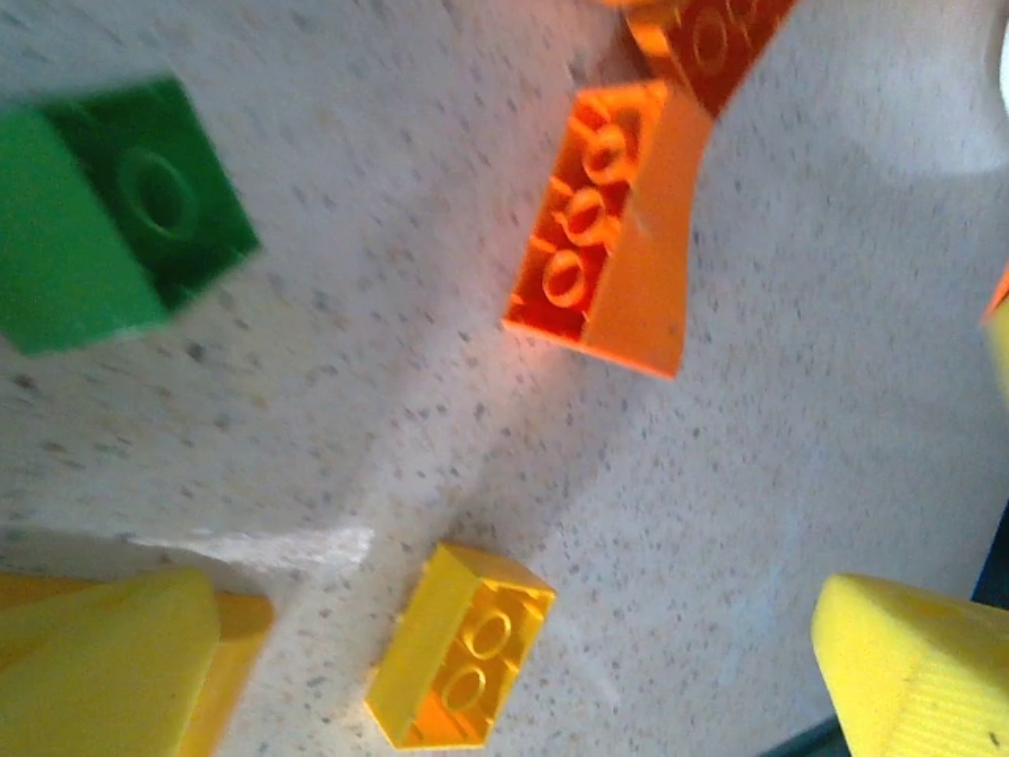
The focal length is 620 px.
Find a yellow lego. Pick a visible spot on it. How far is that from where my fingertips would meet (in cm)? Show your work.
Where the fingertips would meet: pixel (512, 603), depth ≈ 9.3 cm
Yellow lego: pixel (475, 615), depth ≈ 15.8 cm
Forward = object depth - fingertip depth = 15.8 - 9.3 = 6.5 cm
Right of the fingertips ≈ -0.9 cm
Down from the fingertips ≈ 2.7 cm
Total distance = √(forward² + right² + down²) = √(6.5² + (-0.9)² + 2.7²) = 7.1 cm
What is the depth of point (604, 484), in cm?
20.8
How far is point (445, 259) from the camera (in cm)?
15.0
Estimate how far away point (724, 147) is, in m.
0.201
